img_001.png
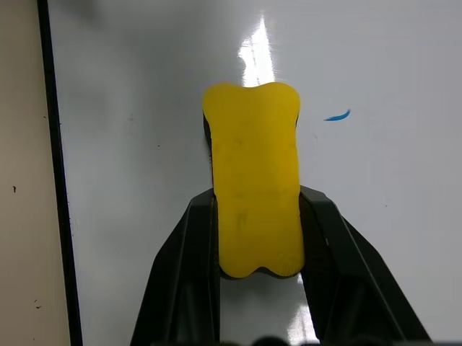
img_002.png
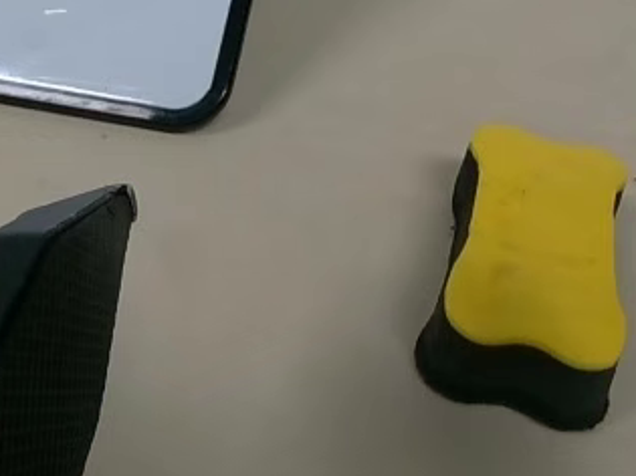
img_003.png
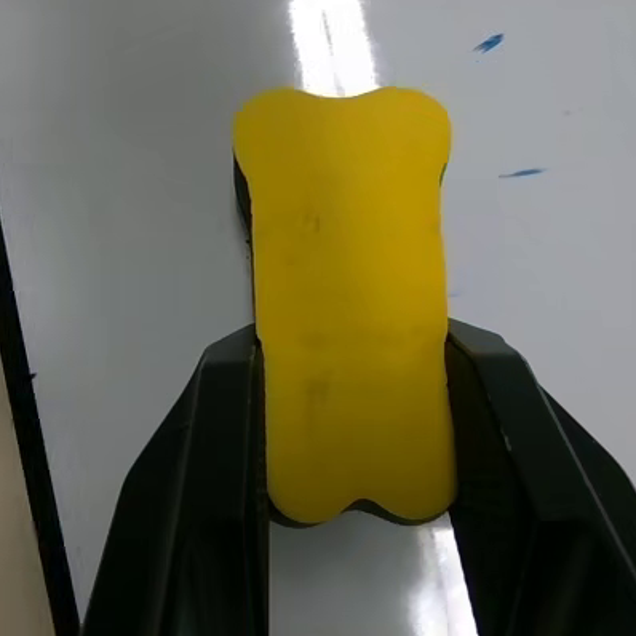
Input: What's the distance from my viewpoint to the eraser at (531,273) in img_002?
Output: 17.6 centimetres
